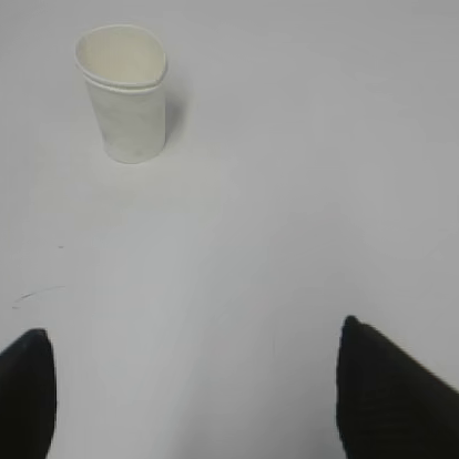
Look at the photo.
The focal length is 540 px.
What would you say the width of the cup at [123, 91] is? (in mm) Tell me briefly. I'd put it at 58 mm.
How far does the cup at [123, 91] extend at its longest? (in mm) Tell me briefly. Around 105 mm, longest side.
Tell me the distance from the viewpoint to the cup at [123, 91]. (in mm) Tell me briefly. 389 mm.
